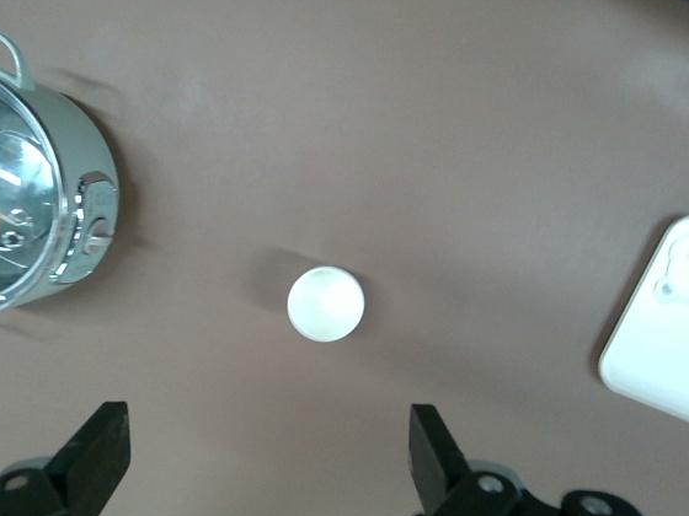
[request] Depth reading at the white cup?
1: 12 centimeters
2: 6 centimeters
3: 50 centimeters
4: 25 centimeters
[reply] 3: 50 centimeters
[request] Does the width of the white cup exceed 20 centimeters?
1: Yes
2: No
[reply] 2: No
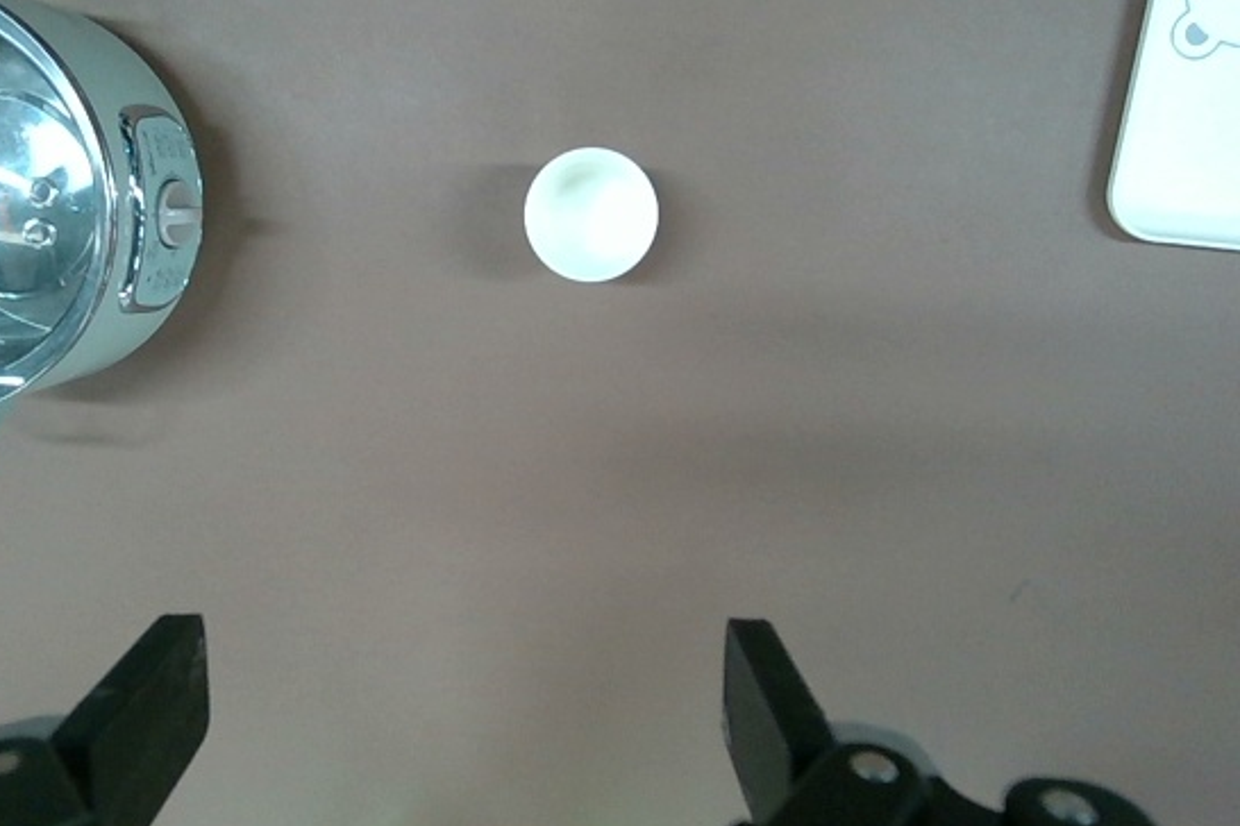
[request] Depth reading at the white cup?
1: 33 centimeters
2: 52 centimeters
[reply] 2: 52 centimeters
